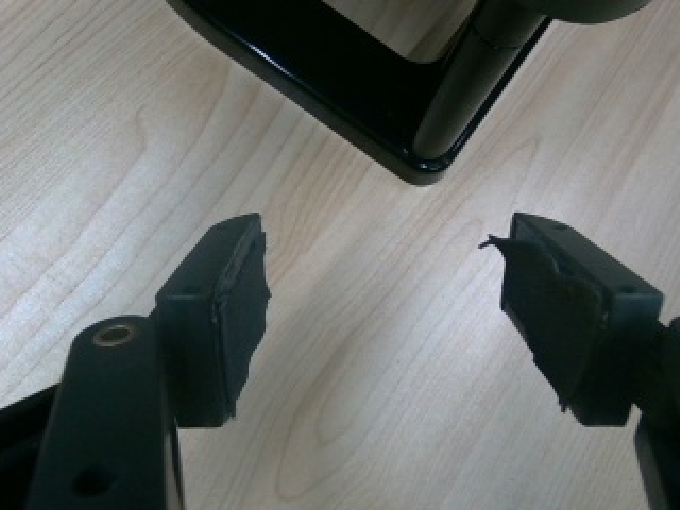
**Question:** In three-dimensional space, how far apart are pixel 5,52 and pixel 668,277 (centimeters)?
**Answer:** 28.2 centimeters

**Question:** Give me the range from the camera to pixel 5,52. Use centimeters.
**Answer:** 18.1 centimeters

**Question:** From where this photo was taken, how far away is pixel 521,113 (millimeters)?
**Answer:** 201 millimeters

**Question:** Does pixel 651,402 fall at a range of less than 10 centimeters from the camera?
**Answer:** yes

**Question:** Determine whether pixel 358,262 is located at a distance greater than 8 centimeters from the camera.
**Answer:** yes

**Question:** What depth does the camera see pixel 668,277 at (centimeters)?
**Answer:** 19.0 centimeters

